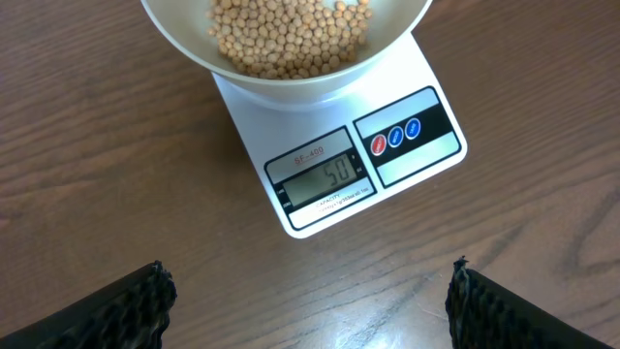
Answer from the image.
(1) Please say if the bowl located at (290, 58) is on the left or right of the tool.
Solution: left
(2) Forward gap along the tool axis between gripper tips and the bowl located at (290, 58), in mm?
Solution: 158
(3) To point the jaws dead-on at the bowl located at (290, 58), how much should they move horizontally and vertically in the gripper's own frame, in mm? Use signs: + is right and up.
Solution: (-15, 49)
